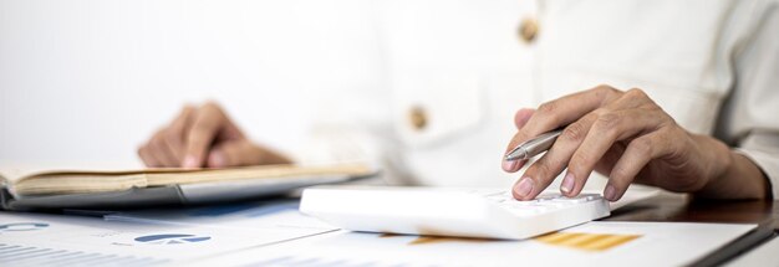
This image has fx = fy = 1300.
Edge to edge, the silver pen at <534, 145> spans 10 mm.
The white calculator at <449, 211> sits 668 mm from the camera.
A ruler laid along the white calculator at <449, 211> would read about 166 mm.
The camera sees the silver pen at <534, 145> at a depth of 768 mm.
